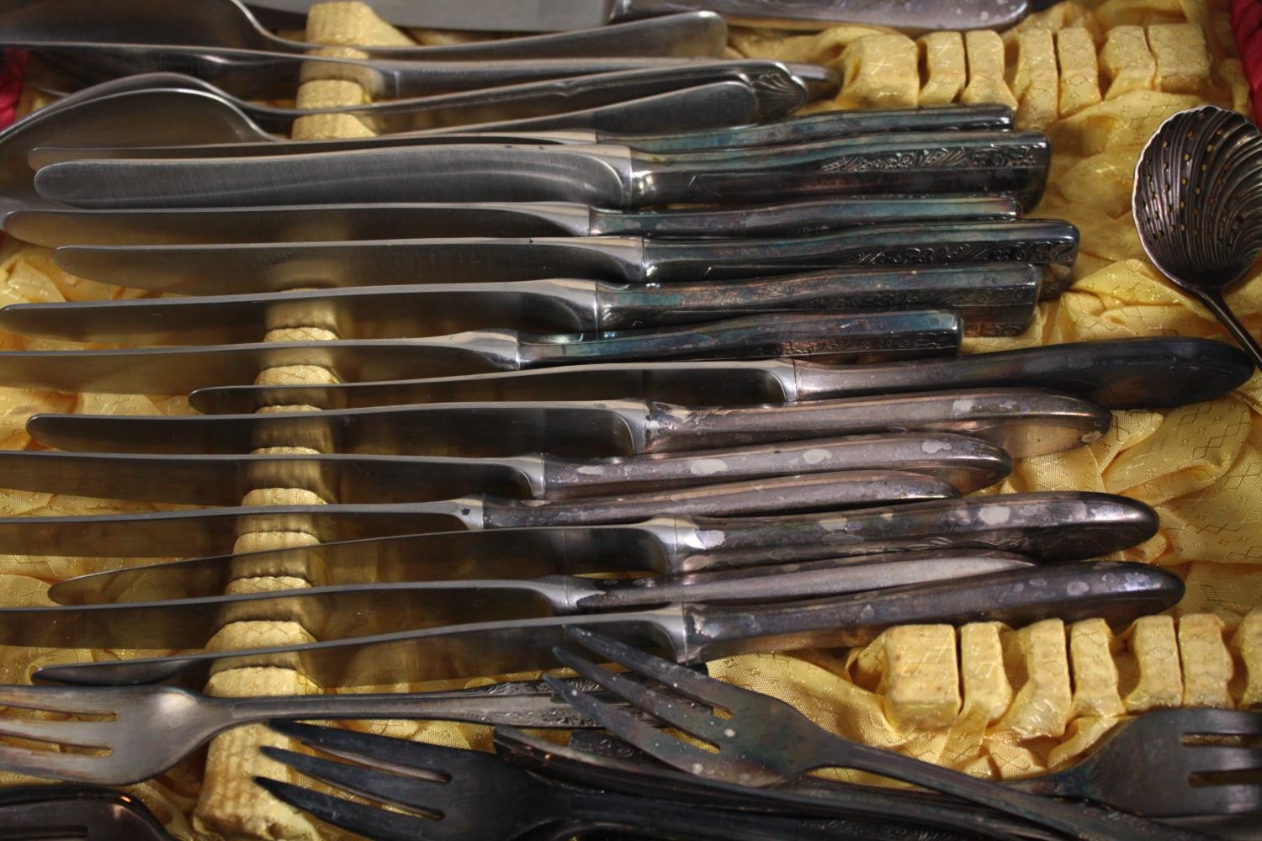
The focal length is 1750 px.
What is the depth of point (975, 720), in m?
0.34
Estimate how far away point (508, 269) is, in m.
0.40
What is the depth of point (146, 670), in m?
0.34
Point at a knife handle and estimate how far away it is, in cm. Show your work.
Pixel: (934, 608)
Edge pixels: (684, 634), (1180, 581)
Size in the image = √((1180 - 684)² + (634 - 581)²) = 499 px
Real size ≈ 9.8 cm
Depth = focal length × real size / size in the image = 1750 × 9.8 / 499 = 34.4 cm
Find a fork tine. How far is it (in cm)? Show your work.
Pixel: (373, 749)
Edge pixels: (267, 724), (464, 764)
Size in the image = √((464 - 267)² + (764 - 724)²) = 201 px
Real size ≈ 3.9 cm
Depth = focal length × real size / size in the image = 1750 × 3.9 / 201 = 34.0 cm
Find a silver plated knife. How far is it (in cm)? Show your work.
Pixel: (681, 624)
Edge pixels: (45, 677), (1175, 589)
Size in the image = √((1175 - 45)² + (677 - 589)²) = 1133 px
Real size ≈ 22.3 cm
Depth = focal length × real size / size in the image = 1750 × 22.3 / 1133 = 34.4 cm
